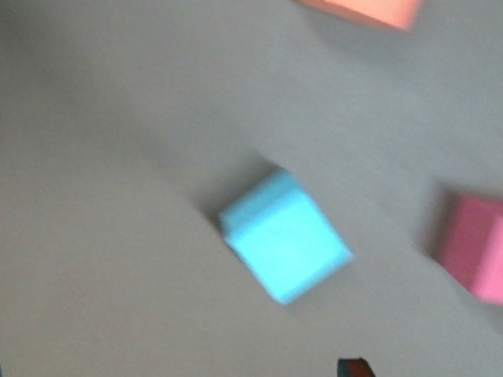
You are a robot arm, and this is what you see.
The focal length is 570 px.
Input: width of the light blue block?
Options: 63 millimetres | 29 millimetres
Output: 63 millimetres
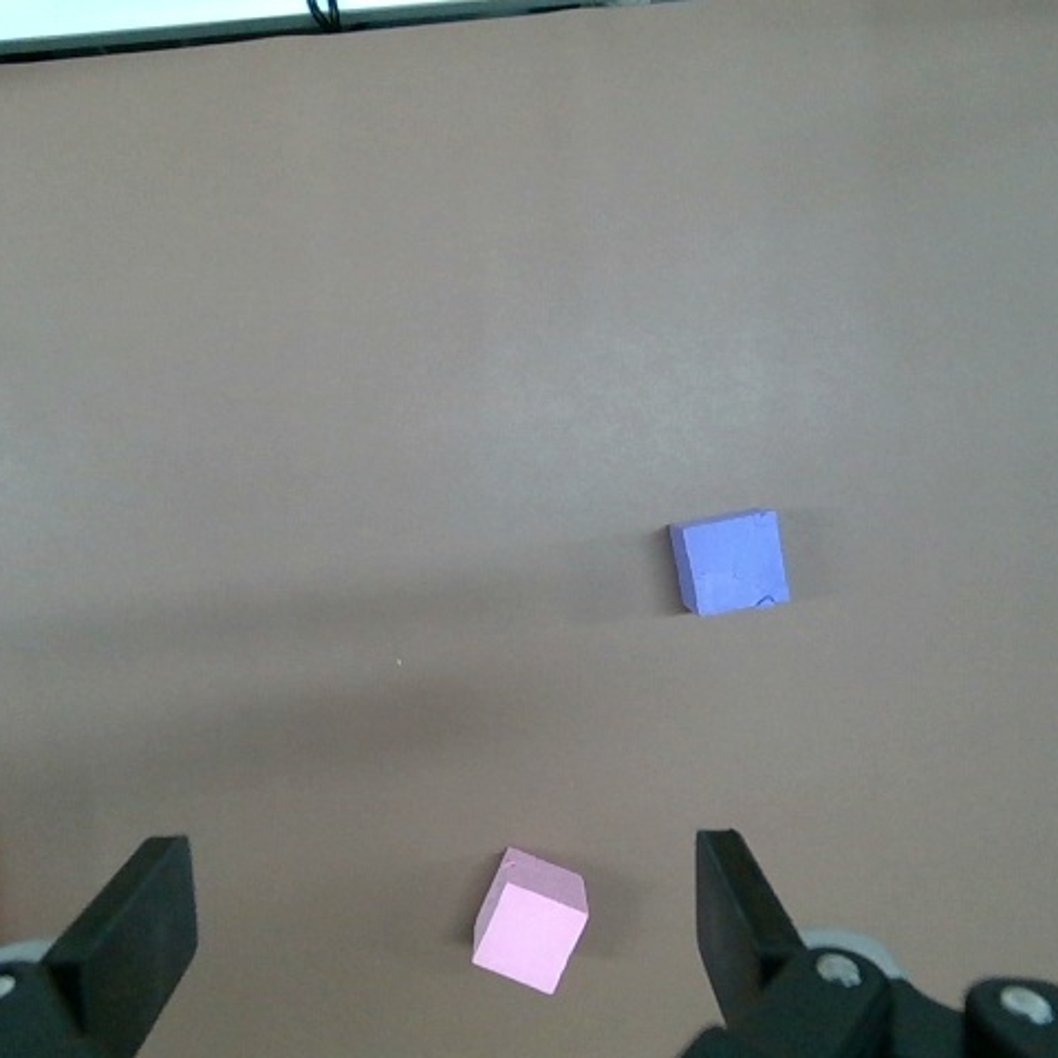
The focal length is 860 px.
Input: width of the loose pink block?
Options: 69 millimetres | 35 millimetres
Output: 69 millimetres
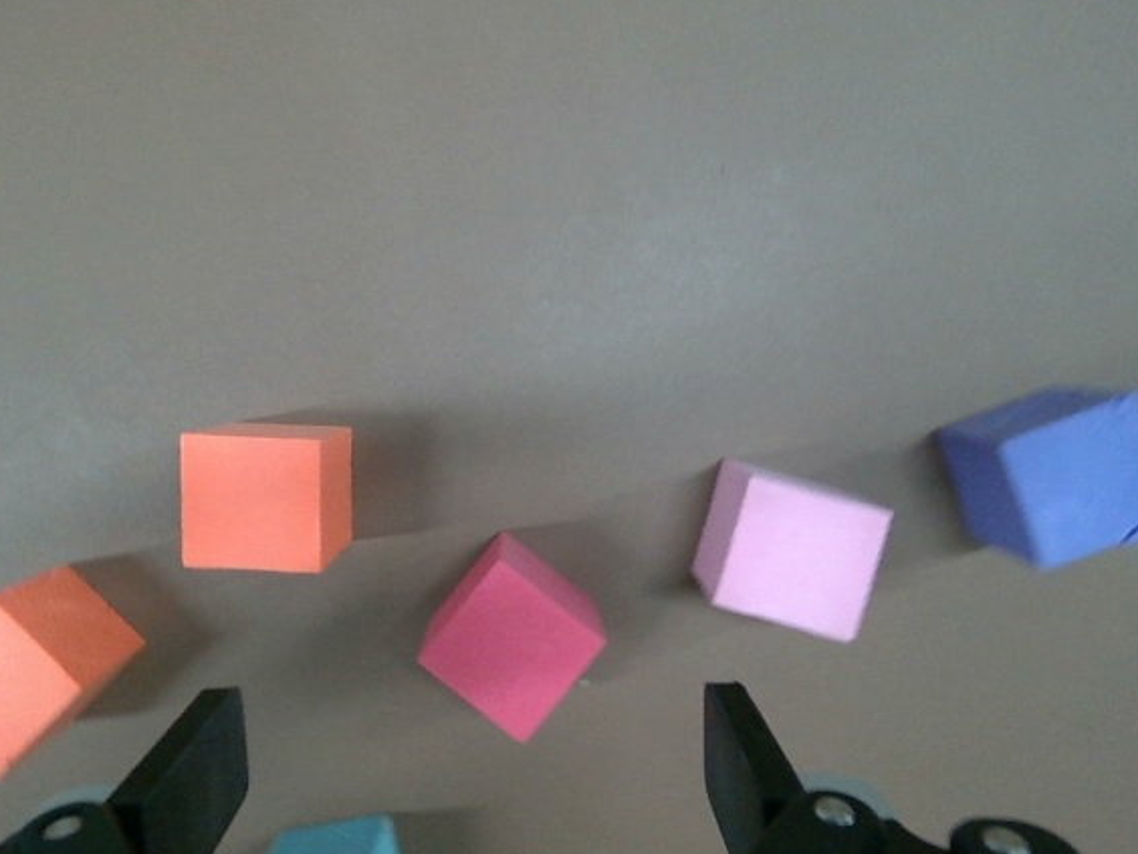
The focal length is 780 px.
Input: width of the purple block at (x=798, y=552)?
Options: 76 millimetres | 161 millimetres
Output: 76 millimetres
